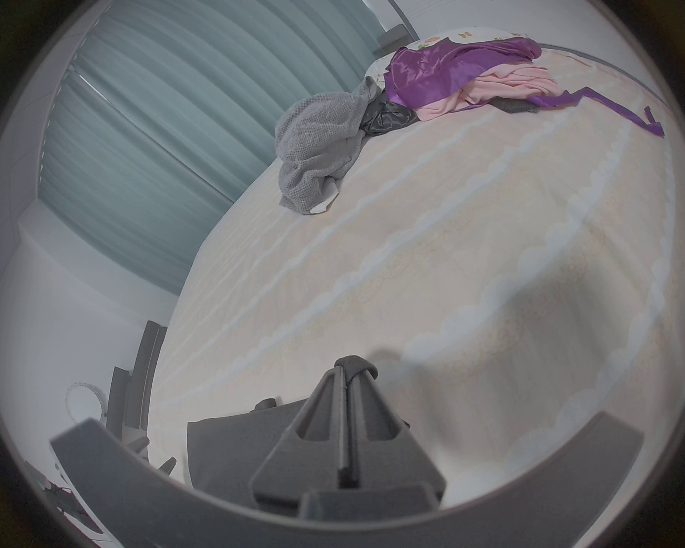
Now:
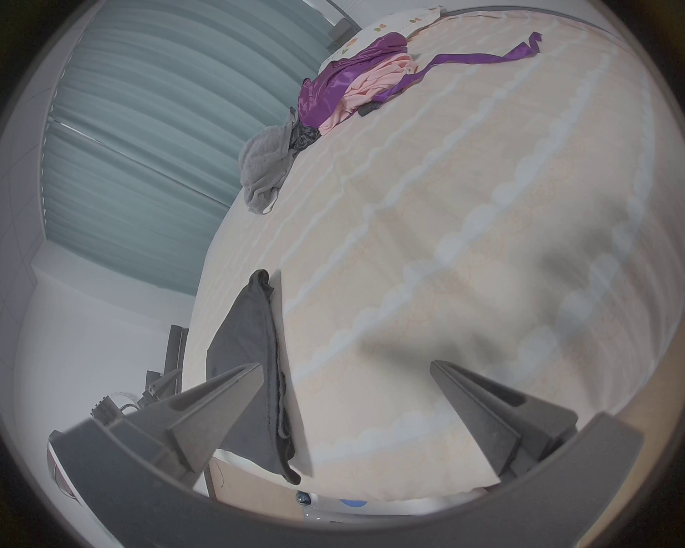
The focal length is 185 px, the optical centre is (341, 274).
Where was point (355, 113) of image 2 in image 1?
[489, 107]
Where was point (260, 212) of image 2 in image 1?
[305, 210]
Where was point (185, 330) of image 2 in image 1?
[163, 329]
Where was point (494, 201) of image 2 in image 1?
out of view
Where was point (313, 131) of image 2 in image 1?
[402, 113]
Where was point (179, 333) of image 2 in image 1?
[156, 332]
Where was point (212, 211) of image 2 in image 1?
[212, 204]
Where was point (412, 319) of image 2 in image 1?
out of view
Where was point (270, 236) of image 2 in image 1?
[345, 263]
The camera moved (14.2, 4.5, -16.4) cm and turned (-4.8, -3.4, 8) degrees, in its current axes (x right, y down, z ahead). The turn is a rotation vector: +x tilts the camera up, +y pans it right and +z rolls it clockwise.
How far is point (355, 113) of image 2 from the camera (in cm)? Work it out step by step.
In image 1: (489, 107)
Lens distortion: too large to triangulate
Depth: about 28.2 cm
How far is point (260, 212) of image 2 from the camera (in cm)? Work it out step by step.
In image 1: (305, 210)
Lens distortion: too large to triangulate
Depth: about 39.9 cm
